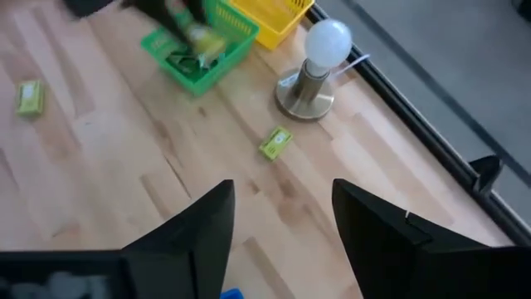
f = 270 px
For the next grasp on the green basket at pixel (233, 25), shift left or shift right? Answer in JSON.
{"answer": "left"}
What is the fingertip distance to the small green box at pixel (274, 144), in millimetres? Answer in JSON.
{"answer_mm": 297}
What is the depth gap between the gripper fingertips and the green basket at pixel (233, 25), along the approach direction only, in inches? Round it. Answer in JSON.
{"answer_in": 16}
